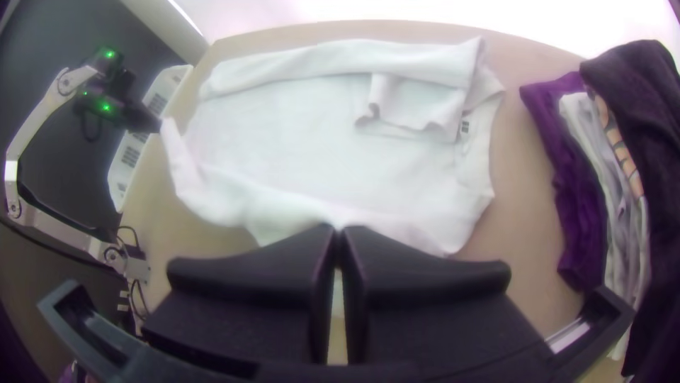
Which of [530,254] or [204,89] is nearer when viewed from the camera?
[530,254]

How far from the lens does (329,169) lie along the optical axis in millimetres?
311

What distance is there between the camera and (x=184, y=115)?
1.775 ft

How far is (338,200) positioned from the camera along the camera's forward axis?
0.949 ft

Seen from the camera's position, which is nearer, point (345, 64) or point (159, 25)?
point (345, 64)

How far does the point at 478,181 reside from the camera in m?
0.239

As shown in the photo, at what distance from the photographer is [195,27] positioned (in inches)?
34.79

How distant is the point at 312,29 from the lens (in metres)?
0.470

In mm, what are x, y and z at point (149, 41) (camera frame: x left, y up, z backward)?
(1255, 796, -1076)

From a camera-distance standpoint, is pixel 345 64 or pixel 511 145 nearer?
pixel 511 145

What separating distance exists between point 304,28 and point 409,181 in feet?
1.365

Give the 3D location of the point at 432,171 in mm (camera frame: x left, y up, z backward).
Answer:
(-104, -10, -264)

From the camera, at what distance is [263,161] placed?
35.7 cm

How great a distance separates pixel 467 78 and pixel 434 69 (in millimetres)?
43

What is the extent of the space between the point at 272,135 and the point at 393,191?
0.208 metres

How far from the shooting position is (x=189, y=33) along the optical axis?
3.149ft

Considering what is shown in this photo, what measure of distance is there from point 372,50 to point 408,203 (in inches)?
8.58
